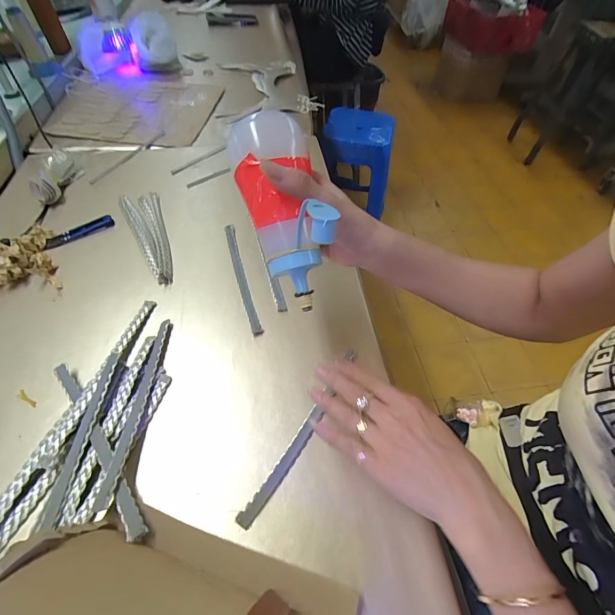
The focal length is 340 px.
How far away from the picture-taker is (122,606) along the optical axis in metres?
0.19

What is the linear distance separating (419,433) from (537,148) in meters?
2.20

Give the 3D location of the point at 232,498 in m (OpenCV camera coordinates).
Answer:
(-0.064, 0.164, 0.289)

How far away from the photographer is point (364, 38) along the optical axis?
1.25 metres

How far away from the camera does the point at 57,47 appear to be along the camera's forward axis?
2.673ft

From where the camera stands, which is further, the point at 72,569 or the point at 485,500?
the point at 485,500

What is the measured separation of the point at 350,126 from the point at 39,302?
1145mm

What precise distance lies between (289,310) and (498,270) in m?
0.23

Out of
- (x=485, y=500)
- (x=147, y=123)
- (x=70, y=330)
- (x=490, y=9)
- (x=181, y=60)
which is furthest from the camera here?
(x=490, y=9)

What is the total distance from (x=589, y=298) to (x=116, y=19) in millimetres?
1042

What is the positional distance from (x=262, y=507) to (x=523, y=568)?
18.8 centimetres

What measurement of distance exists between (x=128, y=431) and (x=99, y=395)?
5.3 centimetres

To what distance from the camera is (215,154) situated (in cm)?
60.5

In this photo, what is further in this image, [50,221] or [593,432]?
[50,221]

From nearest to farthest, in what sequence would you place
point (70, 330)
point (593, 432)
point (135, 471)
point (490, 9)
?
point (593, 432) < point (135, 471) < point (70, 330) < point (490, 9)

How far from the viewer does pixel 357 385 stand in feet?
0.98

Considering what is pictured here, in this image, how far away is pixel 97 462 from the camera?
29.5 cm

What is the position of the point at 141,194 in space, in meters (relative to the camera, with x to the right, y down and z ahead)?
(-0.263, -0.180, 0.534)

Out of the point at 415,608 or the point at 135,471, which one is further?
the point at 135,471

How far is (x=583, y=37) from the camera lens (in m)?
1.67

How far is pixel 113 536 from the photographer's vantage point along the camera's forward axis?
0.818ft

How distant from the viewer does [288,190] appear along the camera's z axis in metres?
0.25

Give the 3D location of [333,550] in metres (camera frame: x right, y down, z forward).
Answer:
(0.021, 0.193, 0.268)
